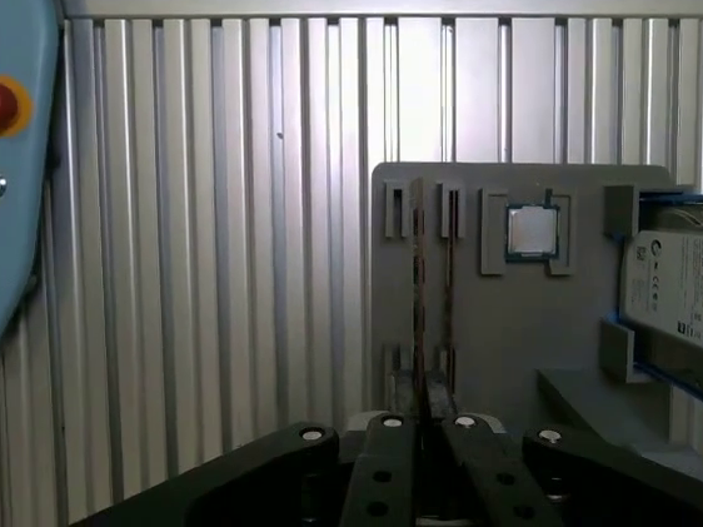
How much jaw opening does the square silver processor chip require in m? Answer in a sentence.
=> Width-wise, the square silver processor chip comes in at 0.033 meters.
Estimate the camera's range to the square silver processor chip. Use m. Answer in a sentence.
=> Looking through the camera, the square silver processor chip is about 0.326 meters away.
